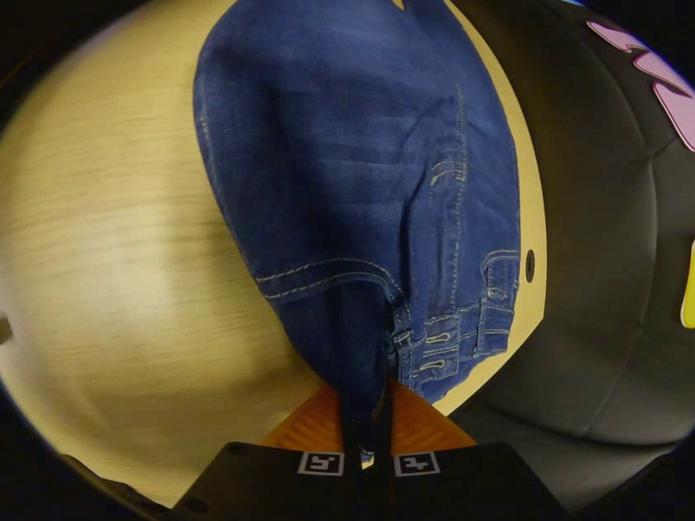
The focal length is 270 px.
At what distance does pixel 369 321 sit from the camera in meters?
0.120

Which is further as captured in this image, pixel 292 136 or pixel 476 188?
pixel 476 188

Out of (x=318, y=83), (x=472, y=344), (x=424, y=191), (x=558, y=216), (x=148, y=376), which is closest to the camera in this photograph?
(x=148, y=376)

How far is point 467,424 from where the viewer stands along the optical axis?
1.210ft

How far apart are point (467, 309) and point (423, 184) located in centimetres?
11.0

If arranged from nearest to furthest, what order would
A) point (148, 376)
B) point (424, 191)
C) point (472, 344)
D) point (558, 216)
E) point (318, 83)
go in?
point (148, 376), point (318, 83), point (424, 191), point (472, 344), point (558, 216)

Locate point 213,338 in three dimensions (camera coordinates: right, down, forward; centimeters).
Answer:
(-5.3, 3.4, 9.0)

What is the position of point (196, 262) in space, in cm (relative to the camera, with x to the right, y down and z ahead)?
(-5.6, 0.1, 8.7)

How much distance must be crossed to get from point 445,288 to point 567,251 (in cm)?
37.3

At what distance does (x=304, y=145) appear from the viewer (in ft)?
0.337

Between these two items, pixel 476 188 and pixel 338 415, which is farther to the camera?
pixel 476 188

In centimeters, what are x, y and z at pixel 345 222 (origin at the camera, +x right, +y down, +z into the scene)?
(-0.1, -1.9, 11.6)

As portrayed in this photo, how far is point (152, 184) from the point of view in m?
0.075

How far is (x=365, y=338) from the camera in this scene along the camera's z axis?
0.390 ft

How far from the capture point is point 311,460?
55mm

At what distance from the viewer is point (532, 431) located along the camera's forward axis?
29.1 centimetres

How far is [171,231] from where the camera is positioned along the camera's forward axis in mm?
82

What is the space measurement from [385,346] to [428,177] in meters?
0.110

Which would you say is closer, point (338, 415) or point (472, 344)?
point (338, 415)

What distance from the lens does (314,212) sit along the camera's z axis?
10.8 centimetres

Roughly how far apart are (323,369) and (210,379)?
5.2 cm

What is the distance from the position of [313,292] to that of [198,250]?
5.1 cm

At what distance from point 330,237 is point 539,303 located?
0.435 meters
